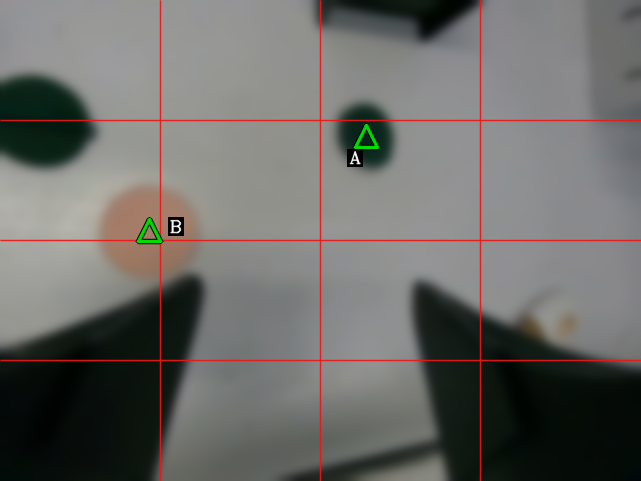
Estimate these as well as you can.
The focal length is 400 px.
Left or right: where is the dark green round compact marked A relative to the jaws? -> right
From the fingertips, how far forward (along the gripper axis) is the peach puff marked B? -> 8.7 centimetres
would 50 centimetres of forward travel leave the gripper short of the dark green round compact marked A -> no
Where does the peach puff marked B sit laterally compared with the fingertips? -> 10.7 centimetres to the left
